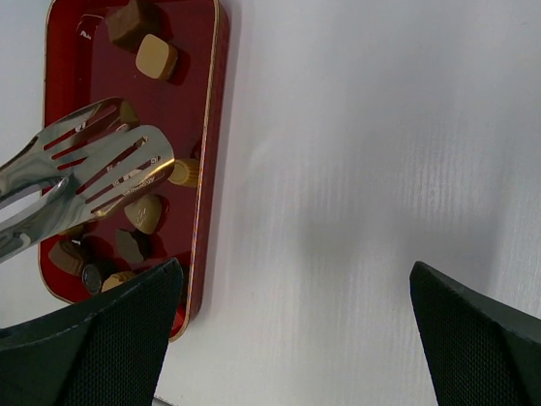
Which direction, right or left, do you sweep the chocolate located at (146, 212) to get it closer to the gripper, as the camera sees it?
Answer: right
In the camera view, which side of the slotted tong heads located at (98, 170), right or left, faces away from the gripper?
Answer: left
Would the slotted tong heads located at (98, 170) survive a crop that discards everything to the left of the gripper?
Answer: no
